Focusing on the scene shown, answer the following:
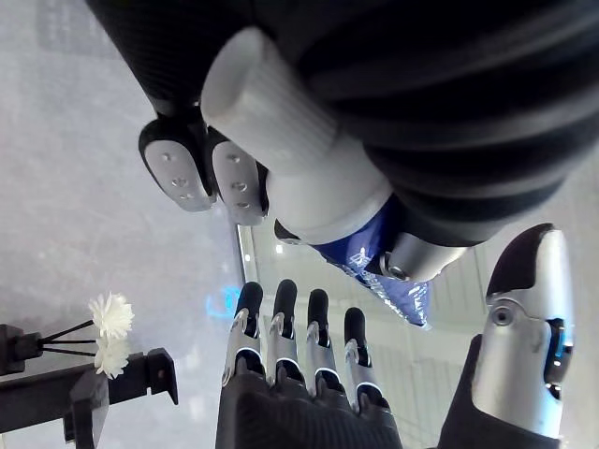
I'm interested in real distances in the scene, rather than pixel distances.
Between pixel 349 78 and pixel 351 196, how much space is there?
3.2 centimetres

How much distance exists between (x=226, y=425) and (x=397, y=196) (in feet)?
0.34

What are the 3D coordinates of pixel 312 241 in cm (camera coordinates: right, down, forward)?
(0.2, 0.3, 9.2)

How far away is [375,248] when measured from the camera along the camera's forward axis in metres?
0.10

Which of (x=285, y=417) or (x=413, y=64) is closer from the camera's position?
(x=413, y=64)

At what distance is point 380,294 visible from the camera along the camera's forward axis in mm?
125

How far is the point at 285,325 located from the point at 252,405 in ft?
0.22

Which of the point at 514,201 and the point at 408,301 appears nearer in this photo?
the point at 514,201

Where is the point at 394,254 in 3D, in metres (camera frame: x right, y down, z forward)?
(0.029, 0.007, 0.093)

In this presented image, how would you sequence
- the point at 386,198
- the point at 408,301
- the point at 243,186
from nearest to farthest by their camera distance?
1. the point at 386,198
2. the point at 243,186
3. the point at 408,301

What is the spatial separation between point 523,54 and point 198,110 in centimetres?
7.1

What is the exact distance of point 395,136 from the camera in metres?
0.05

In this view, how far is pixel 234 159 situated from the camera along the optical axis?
8.6cm

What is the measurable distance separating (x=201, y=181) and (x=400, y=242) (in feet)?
0.23

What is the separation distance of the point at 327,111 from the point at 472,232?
4.6cm

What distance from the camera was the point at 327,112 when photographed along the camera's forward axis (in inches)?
2.39

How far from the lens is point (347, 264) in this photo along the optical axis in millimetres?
100

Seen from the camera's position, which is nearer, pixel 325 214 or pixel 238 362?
pixel 325 214

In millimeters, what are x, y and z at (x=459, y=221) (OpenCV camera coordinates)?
(36, -3, 66)

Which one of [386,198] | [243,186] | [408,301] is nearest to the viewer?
[386,198]

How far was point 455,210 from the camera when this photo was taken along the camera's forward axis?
0.06 meters

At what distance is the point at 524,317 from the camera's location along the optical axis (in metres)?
0.15

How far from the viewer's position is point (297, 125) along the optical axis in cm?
6.1
